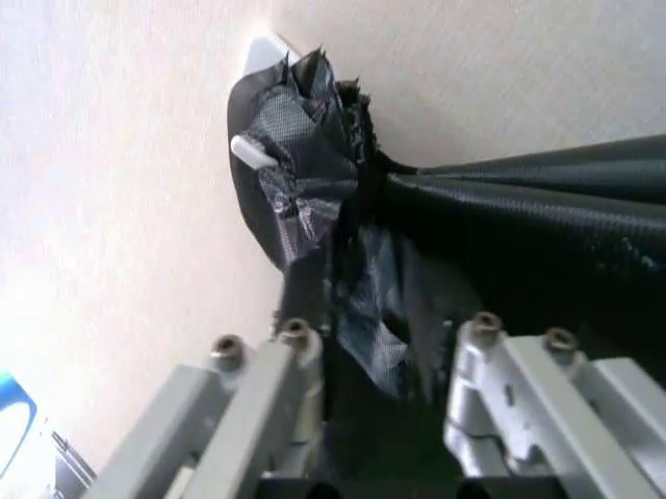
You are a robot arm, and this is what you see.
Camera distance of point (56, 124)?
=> roughly 26.4 cm
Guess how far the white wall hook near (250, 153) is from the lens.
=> roughly 13.4 cm
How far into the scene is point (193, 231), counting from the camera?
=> roughly 23.7 cm
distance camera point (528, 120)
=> roughly 12.8 cm
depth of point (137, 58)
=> roughly 20.4 cm
